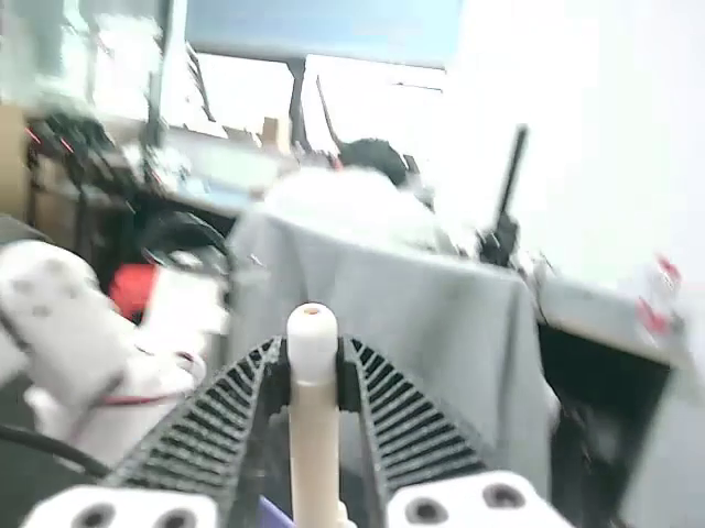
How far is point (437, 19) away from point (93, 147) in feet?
5.675

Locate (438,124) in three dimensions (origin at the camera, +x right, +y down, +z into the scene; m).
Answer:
(0.333, -0.594, 2.111)

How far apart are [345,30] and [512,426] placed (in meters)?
2.168

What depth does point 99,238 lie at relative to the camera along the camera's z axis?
96.81 inches

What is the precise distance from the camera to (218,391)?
10.4 cm

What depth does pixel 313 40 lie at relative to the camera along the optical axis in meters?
2.428

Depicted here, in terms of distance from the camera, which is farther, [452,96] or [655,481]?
[452,96]

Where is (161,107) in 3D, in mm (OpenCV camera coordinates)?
(-1219, -965, 3055)

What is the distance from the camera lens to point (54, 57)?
274.5cm

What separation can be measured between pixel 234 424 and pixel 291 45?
8.783 feet

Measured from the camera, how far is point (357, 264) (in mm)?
687

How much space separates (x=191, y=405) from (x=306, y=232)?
0.638 m

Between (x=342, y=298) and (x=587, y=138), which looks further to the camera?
(x=587, y=138)

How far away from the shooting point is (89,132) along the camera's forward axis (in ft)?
8.014

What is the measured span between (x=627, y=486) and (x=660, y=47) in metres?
1.413

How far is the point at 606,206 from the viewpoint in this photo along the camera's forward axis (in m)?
1.790

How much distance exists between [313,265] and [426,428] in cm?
64.3

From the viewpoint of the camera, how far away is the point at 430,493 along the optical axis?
0.243 feet

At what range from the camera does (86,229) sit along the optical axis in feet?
7.939

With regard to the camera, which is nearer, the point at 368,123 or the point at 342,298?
the point at 342,298

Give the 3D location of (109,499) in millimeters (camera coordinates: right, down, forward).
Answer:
(-36, 34, 71)

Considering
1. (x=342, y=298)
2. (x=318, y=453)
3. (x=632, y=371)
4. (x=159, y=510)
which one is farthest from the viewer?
(x=632, y=371)

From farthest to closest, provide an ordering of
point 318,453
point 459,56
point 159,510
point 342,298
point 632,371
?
point 459,56 → point 632,371 → point 342,298 → point 318,453 → point 159,510
